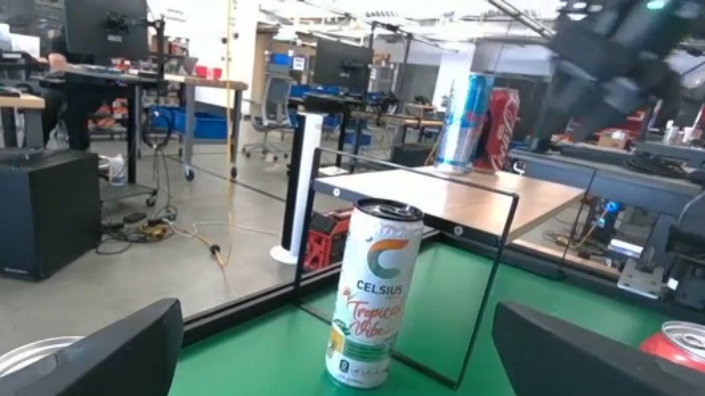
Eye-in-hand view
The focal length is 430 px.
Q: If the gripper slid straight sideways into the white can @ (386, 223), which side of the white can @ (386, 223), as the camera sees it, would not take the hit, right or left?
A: Right.
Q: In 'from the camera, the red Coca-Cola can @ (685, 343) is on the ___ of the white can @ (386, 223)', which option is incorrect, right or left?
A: Left.
